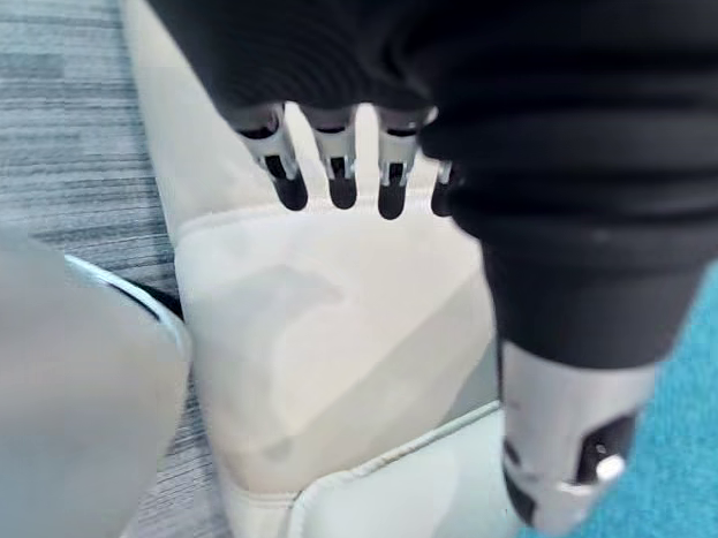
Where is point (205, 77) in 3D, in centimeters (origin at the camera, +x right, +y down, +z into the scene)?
(-3.2, -4.0, 7.6)

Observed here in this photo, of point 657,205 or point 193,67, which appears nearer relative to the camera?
point 657,205

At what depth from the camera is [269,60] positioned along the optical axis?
0.067 meters

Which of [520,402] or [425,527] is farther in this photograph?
[425,527]

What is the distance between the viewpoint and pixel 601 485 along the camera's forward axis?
0.209ft

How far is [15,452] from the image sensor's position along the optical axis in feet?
0.430

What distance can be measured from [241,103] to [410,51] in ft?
0.154

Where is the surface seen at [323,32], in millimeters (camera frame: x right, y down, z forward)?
(-6, -38, 57)

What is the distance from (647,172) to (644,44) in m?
0.014

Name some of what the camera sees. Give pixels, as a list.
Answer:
- blue cushion (687, 454)

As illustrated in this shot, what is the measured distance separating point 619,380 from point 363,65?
0.223 ft

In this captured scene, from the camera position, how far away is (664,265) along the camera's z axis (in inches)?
1.77

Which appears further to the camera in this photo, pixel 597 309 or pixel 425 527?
pixel 425 527

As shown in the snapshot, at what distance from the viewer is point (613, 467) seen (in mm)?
64

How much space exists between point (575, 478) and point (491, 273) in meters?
0.042

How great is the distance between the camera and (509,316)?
59 mm

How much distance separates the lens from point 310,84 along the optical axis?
71mm

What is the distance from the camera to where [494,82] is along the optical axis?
4.7 cm
